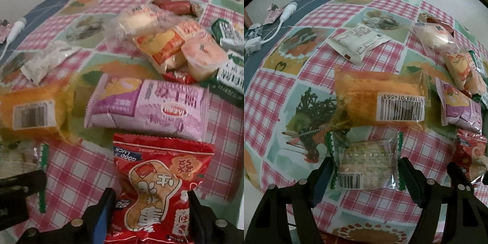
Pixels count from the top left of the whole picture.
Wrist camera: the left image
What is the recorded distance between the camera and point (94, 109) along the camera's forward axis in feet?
0.441

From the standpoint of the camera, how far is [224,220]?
60 millimetres

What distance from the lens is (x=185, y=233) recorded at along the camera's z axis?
0.070 meters

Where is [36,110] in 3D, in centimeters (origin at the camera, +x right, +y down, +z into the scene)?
(-8.1, -1.4, 13.9)

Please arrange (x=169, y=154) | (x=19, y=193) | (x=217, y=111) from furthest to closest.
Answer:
(x=217, y=111) > (x=169, y=154) > (x=19, y=193)

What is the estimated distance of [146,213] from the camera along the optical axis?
8.2 centimetres

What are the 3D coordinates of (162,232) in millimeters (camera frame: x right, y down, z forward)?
(21, 61, 73)

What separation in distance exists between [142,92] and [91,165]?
7.8cm

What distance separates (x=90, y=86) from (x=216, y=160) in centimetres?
15.6

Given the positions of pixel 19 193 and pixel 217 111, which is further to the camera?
pixel 217 111

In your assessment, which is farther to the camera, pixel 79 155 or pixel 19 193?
pixel 79 155

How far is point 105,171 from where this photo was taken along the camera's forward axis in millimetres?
138

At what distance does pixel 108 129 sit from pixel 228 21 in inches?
9.48

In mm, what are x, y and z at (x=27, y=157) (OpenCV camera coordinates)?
(-110, 35, 162)

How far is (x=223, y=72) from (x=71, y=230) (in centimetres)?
17.8

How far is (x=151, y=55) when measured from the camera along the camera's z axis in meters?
0.165

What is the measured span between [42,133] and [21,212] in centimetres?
9.1

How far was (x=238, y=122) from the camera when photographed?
0.135 metres

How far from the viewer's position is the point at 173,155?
0.312ft

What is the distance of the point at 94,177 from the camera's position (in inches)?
5.40

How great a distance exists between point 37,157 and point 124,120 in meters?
0.108

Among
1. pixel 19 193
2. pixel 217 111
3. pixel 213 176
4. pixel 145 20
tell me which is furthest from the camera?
pixel 145 20

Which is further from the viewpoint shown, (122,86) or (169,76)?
(169,76)
